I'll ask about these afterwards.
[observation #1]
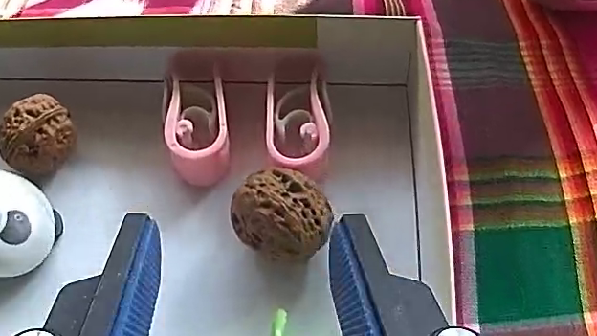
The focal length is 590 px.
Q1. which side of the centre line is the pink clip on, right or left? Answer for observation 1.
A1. Left

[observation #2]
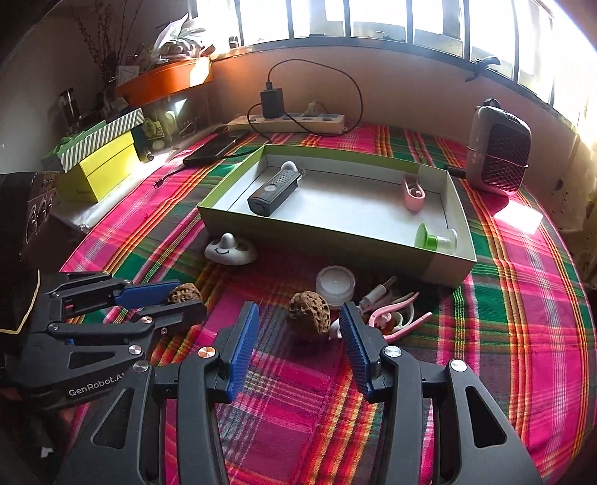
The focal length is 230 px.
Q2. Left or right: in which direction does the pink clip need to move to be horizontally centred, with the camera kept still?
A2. Left

